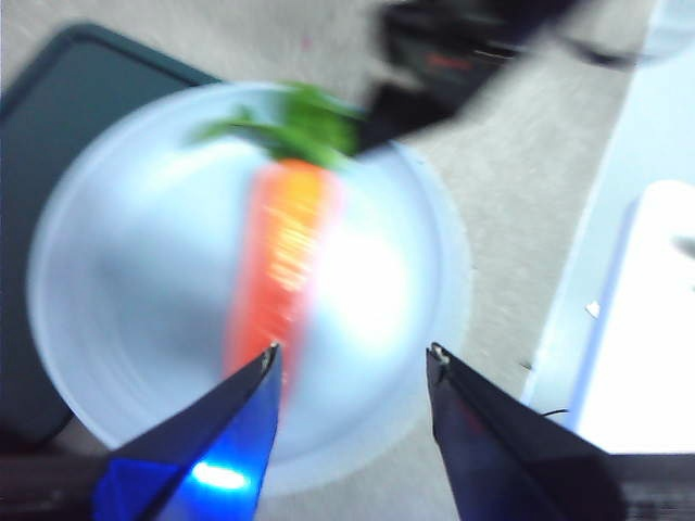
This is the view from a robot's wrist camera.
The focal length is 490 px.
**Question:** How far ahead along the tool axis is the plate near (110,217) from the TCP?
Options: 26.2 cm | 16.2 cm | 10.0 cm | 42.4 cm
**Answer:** 16.2 cm

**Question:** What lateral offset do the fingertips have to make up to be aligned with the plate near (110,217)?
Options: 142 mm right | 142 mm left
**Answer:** 142 mm left

